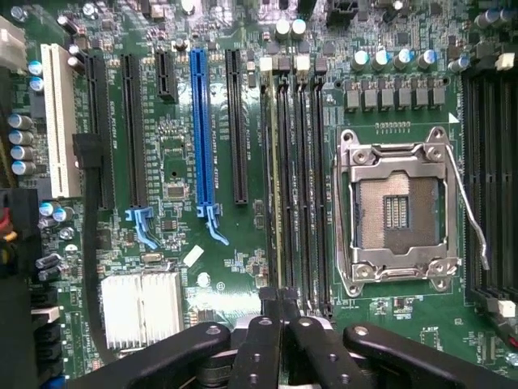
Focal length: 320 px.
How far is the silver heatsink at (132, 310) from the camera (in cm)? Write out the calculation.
Actual size ≈ 4.5 cm
Edges: (103, 313), (181, 305)
Size in pixels = √((181 − 103)² + (313 − 305)²) = 78 px
Depth = focal length × actual size / size in pixels = 320 × 4.5 / 78 = 18.5 cm
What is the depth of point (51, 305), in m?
0.20
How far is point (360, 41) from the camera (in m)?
0.19
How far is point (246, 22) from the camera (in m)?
0.19
